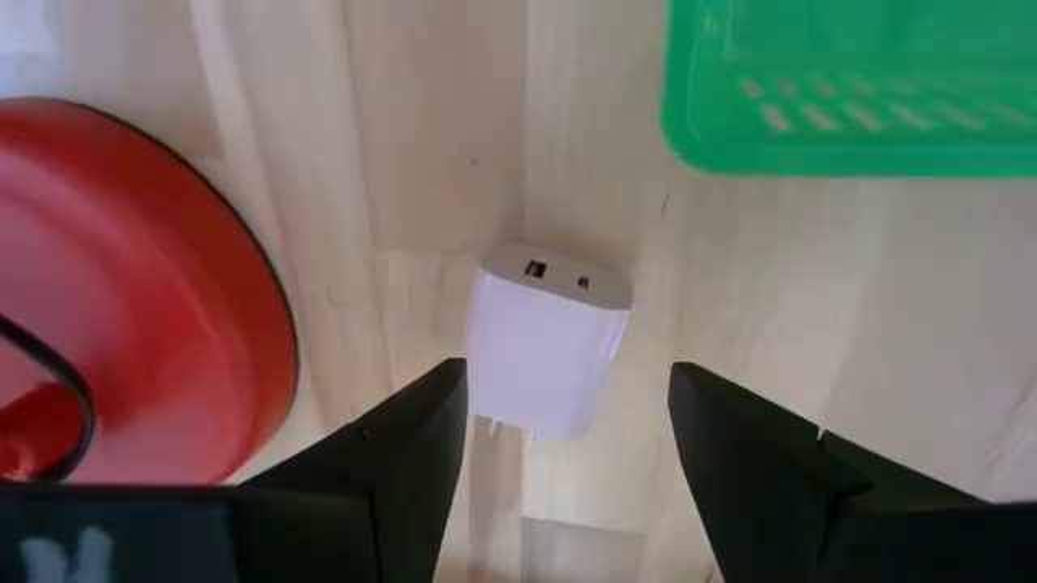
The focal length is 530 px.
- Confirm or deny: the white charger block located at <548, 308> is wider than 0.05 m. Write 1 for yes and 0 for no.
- 0
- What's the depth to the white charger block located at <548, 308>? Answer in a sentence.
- I'd say 0.119 m.
